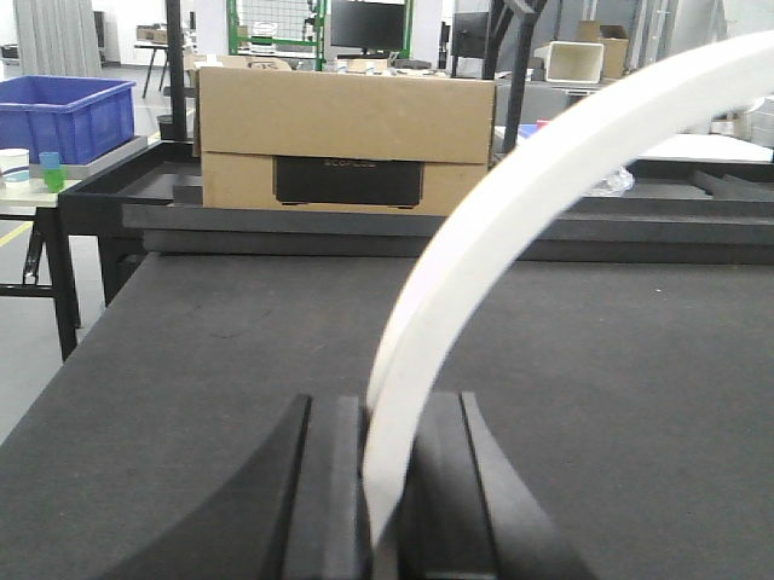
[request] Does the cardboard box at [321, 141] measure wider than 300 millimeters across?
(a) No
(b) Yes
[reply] a
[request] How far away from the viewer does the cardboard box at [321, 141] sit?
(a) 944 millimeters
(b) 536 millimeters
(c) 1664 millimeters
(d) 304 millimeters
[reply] a
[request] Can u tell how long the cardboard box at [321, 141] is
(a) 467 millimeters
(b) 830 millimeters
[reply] a
